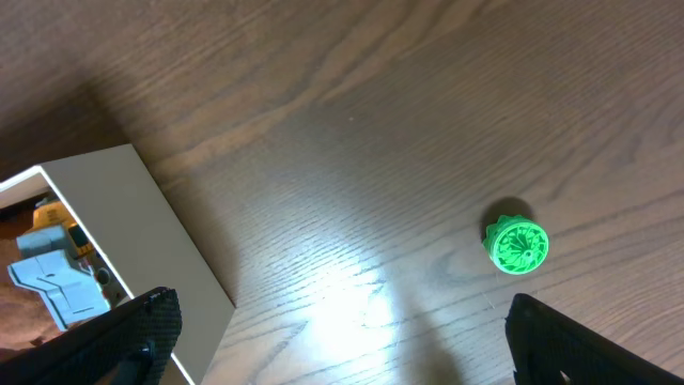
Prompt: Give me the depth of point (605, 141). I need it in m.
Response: roughly 0.312 metres

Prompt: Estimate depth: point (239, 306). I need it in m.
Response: roughly 0.349 metres

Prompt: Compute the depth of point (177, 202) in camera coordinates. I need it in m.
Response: roughly 0.321 metres

